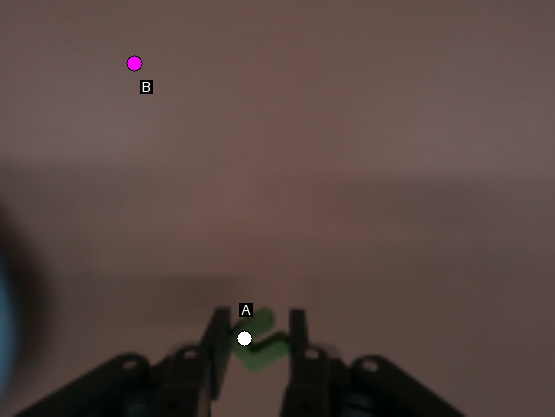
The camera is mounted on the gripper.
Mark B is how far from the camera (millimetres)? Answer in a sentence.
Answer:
Looking through the camera, mark B is about 200 millimeters away.
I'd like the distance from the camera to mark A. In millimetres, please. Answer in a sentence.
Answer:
Looking through the camera, mark A is about 153 millimeters away.
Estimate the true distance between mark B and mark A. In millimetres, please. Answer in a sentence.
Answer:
From mark B to mark A it is 169 millimeters.
